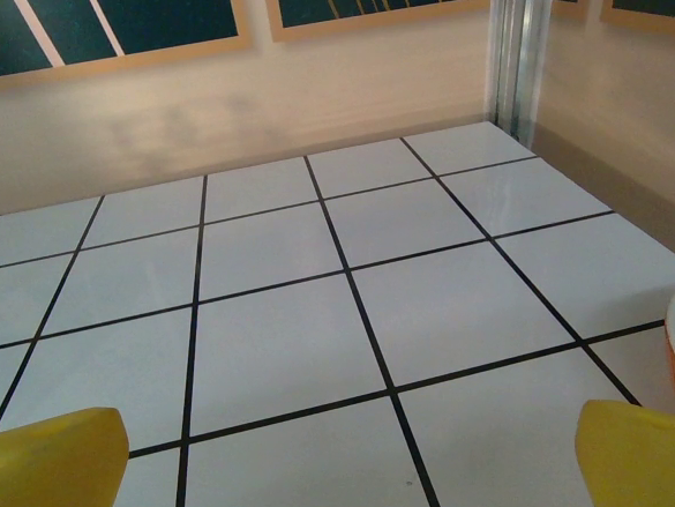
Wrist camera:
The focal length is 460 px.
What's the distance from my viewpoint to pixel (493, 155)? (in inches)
It's roughly 16.2 in from the lens.
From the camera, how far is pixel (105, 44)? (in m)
Pixel (105, 44) sits about 0.408 m away.
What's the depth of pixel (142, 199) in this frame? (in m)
Looks like 0.422 m.
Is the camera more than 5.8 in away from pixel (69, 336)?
Yep.
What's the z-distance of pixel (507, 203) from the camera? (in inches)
13.5 in, roughly.
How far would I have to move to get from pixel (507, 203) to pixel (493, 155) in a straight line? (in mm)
They're about 86 mm apart.
